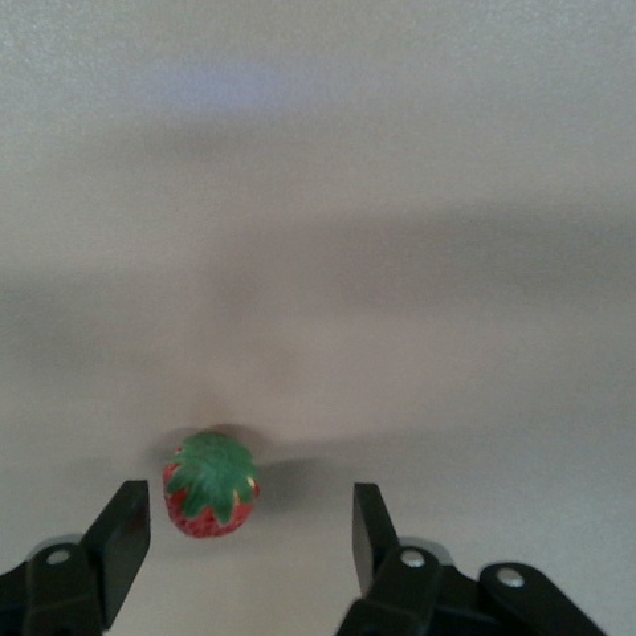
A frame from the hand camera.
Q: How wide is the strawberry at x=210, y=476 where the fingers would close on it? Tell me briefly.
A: 2.9 cm wide.
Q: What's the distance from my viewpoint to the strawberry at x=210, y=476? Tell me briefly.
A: The camera is 15.7 cm from the strawberry at x=210, y=476.
